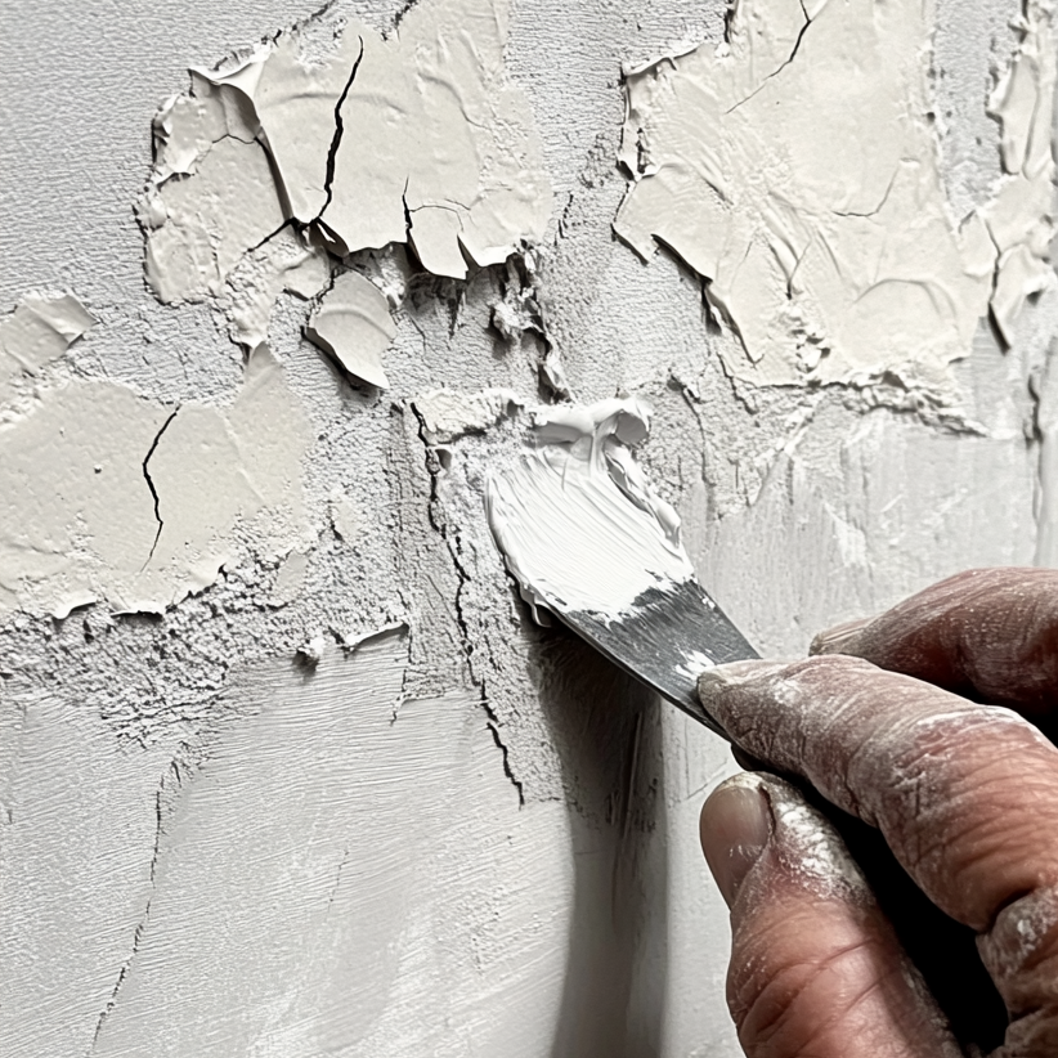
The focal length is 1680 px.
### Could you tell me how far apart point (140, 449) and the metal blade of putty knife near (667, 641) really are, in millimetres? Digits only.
108

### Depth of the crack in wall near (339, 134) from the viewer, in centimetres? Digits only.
28.9

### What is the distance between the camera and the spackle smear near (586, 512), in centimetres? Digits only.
33.3

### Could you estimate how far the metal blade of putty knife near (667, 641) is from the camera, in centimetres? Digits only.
33.3

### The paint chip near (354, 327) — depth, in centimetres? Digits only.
29.8

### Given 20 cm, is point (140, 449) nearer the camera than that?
no

